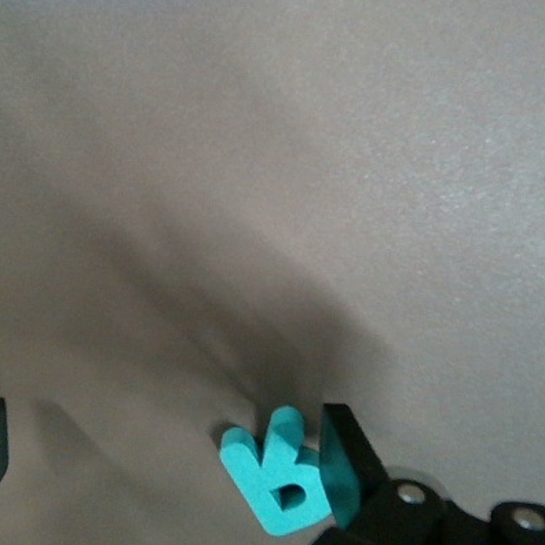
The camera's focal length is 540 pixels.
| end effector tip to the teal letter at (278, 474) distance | 37 millimeters |
